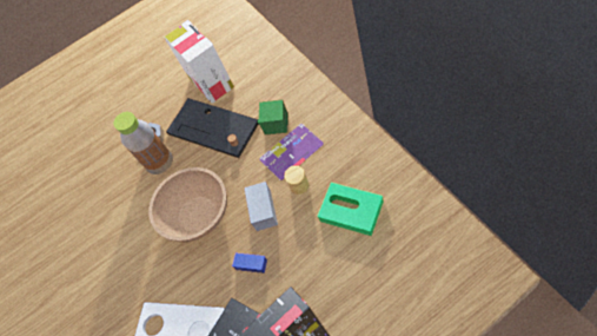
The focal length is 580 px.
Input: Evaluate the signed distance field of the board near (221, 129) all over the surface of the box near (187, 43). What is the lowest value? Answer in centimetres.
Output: around 0.7 centimetres
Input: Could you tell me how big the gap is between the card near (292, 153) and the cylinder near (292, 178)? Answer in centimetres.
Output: around 1.2 centimetres
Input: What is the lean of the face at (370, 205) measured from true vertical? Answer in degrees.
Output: around 89 deg
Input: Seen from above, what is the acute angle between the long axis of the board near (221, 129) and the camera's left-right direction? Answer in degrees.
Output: around 26 deg
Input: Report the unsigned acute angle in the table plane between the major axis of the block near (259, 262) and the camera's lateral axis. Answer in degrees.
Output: around 12 deg
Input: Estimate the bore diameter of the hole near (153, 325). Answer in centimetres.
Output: around 2.9 centimetres
